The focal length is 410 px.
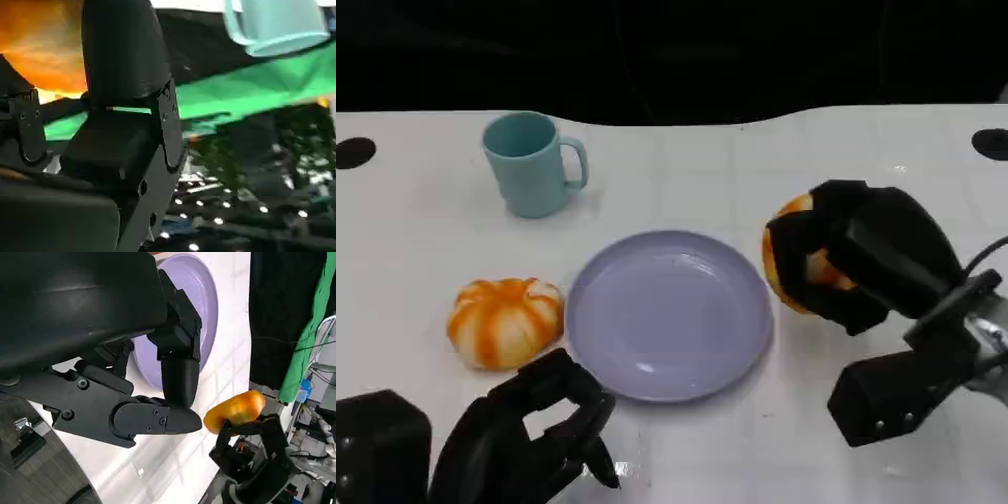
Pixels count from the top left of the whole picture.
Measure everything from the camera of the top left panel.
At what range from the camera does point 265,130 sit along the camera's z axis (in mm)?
2463

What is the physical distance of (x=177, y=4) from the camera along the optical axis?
1.757ft

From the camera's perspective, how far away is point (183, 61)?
102.2 centimetres

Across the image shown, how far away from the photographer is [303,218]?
14.934ft

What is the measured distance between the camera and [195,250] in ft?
14.615

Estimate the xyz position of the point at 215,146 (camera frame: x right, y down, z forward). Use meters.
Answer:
(0.380, 0.167, 3.441)

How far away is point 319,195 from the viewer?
4.498m

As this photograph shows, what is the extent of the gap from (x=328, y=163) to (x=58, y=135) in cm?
427.0

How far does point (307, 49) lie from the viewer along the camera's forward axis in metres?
1.112

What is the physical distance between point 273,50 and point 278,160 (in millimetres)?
2138

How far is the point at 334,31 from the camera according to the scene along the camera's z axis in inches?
44.05

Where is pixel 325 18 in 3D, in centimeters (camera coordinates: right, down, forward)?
(41.7, -28.8, 110.7)

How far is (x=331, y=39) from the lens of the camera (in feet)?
3.666

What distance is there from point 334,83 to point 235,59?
0.910 ft

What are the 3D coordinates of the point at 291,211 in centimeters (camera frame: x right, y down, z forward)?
(130.7, 90.2, 455.1)
